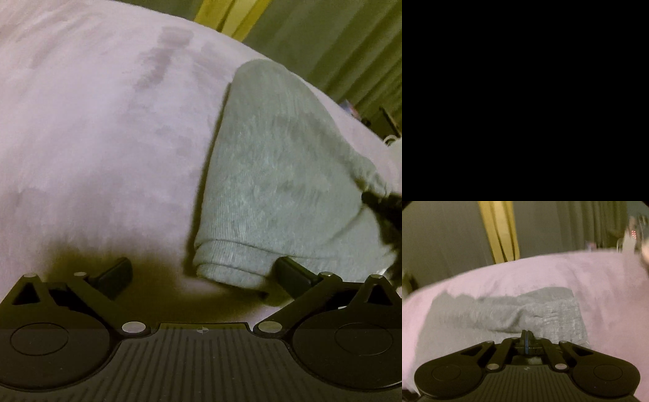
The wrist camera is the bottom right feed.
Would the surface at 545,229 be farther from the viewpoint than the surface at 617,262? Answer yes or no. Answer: Yes.
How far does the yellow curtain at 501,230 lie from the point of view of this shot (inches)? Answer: 38 inches.
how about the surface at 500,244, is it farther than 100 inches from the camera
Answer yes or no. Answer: No.
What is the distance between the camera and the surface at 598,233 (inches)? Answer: 37 inches.
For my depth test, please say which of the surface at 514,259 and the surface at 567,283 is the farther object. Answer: The surface at 514,259.
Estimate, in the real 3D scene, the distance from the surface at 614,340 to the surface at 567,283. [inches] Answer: 8 inches.
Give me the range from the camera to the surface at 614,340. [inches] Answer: 7 inches.
